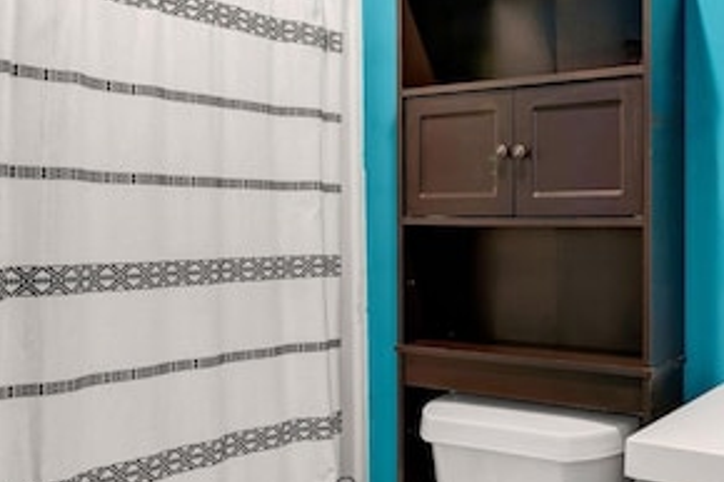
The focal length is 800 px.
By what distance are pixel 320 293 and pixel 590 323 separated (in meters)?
0.70

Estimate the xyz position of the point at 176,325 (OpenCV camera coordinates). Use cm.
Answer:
(-39, 18, 182)

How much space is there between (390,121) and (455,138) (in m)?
0.42

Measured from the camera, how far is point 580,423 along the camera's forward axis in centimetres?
158

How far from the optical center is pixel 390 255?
87.8 inches

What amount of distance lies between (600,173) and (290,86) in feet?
2.78

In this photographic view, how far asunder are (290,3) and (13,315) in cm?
99

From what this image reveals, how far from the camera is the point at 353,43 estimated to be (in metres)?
2.20

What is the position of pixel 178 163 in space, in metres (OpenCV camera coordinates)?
(-0.38, -0.17, 1.83)

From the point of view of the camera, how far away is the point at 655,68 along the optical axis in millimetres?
1530

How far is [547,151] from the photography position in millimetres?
1666

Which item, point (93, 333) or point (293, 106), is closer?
point (93, 333)

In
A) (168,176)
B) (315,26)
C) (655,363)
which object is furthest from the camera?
(315,26)

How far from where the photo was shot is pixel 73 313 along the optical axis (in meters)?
1.65

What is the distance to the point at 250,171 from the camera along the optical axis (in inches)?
77.7

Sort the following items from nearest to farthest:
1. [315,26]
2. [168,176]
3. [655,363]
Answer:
[655,363]
[168,176]
[315,26]

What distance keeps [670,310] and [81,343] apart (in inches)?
46.4

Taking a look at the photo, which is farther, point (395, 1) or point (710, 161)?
point (395, 1)

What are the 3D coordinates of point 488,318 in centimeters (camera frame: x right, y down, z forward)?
(33, 20, 202)

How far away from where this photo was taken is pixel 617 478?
1.55 meters

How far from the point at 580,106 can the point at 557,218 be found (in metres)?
0.24

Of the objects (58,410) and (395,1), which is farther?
(395,1)

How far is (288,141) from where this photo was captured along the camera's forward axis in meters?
2.05
